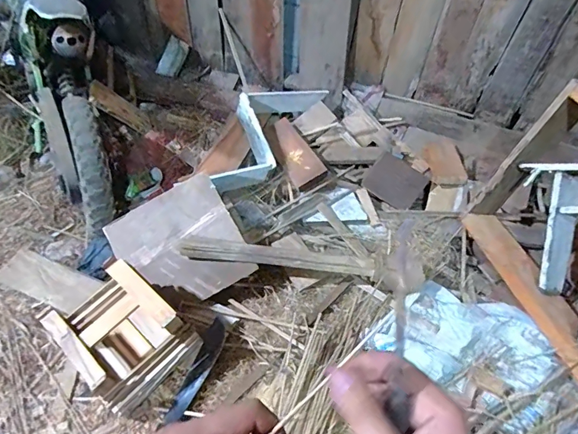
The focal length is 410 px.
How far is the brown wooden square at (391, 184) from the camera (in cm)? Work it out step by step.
Opposite edges: (371, 166), (417, 198)
True size ≈ 16.7 cm
Apparent size = √((417 - 371)² + (198 - 166)²) = 56 px
Distance from the camera = focal length × true size / apparent size = 410 × 16.7 / 56 = 122.3 cm
